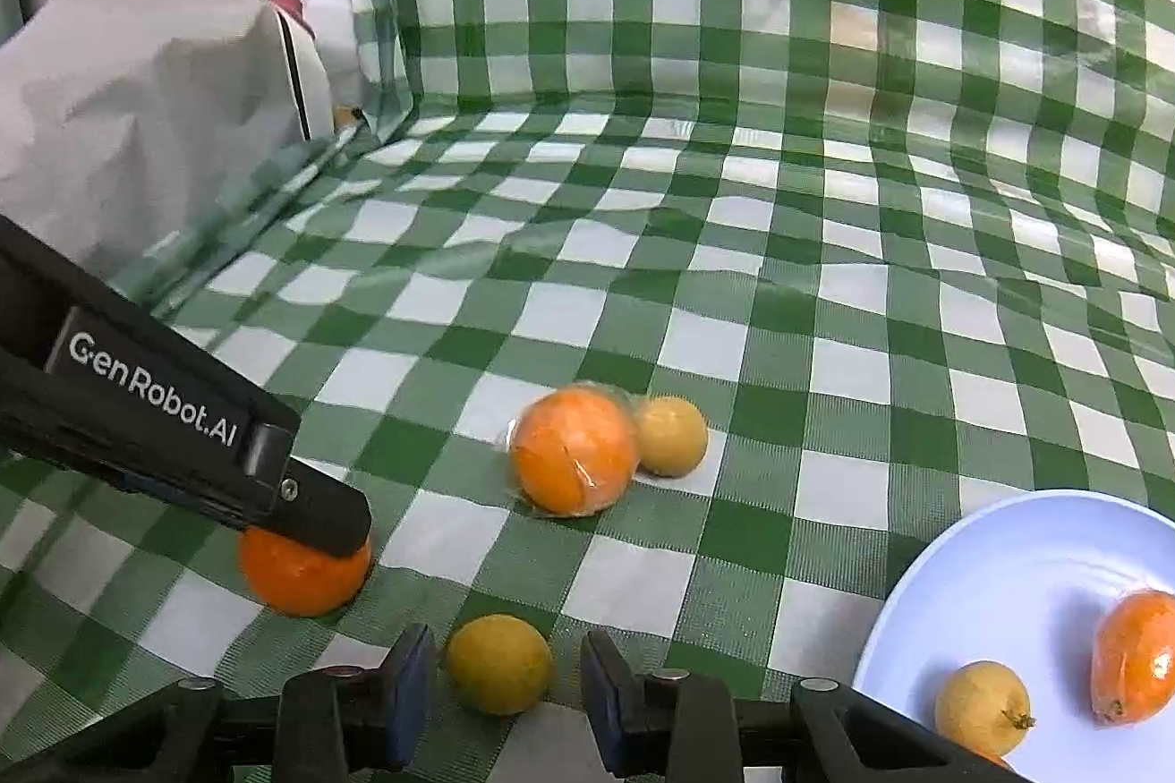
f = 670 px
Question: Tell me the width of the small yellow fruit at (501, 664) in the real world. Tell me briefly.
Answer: roughly 27 mm

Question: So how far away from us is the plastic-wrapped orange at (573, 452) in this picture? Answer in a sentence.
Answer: The camera is 195 mm from the plastic-wrapped orange at (573, 452).

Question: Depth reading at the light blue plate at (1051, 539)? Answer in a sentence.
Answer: The light blue plate at (1051, 539) sits about 161 mm away.

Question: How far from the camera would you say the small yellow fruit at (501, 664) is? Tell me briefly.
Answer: Roughly 163 mm.

